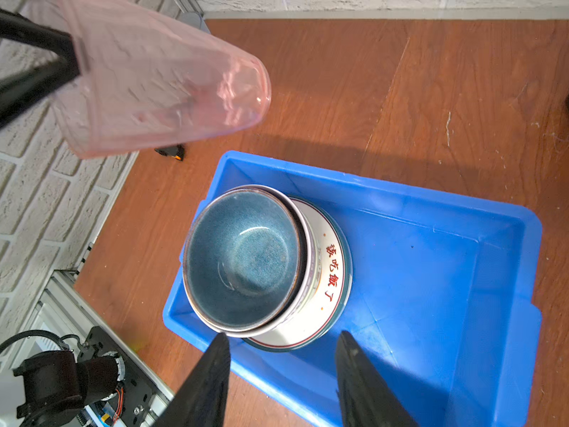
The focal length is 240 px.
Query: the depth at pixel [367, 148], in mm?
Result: About 384 mm.
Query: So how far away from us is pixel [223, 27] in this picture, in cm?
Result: It's 58.8 cm away.
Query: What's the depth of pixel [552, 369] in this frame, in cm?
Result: 25.6 cm or so.
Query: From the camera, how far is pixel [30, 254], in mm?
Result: Approximately 534 mm.
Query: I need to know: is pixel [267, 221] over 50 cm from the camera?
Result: No
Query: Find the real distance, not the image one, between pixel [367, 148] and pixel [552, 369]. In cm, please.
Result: 31.6 cm
